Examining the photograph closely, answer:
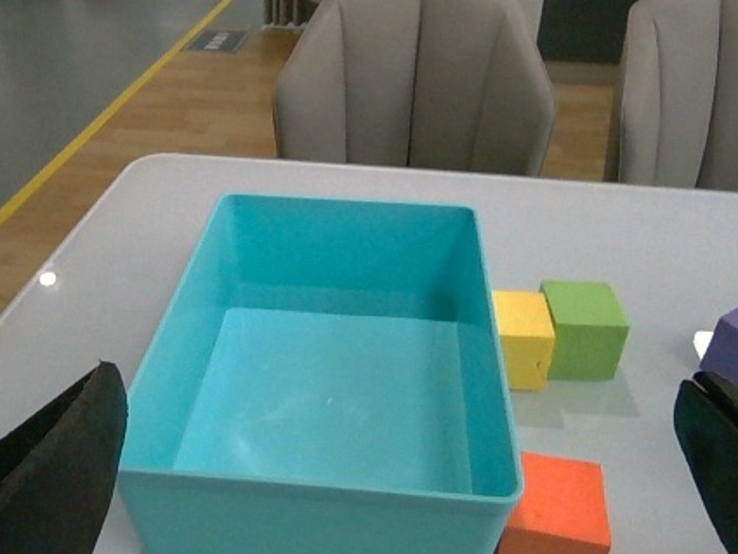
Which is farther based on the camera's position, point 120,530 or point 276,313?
point 276,313

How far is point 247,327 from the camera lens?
650 millimetres

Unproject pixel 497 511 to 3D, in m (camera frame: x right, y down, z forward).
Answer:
(0.070, 0.128, 0.388)

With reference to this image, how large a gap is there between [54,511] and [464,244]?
1.886ft

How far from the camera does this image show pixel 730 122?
1018 millimetres

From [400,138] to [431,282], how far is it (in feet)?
1.35

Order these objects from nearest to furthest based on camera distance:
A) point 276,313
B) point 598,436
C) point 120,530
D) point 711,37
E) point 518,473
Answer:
point 518,473 < point 120,530 < point 598,436 < point 276,313 < point 711,37

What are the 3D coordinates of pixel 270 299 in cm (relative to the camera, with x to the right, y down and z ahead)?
(-9.8, 2.2, 68.2)

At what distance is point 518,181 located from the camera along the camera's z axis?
0.97m

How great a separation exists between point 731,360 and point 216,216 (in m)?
0.45

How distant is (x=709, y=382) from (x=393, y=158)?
3.177 ft

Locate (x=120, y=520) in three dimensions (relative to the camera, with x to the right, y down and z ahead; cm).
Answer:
(-17.2, 16.8, 47.7)

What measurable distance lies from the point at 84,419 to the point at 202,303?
0.50 metres

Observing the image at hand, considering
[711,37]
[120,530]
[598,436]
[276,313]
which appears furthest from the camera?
[711,37]

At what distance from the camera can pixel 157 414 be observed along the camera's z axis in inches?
18.48

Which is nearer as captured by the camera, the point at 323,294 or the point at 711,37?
the point at 323,294

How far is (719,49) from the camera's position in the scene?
100.2cm

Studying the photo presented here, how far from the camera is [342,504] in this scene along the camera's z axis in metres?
0.39

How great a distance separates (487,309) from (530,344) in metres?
0.07

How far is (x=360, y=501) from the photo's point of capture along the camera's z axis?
39.1 cm

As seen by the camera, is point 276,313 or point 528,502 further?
point 276,313

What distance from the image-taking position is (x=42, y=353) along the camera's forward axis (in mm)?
617

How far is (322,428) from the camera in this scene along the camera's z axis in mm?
552
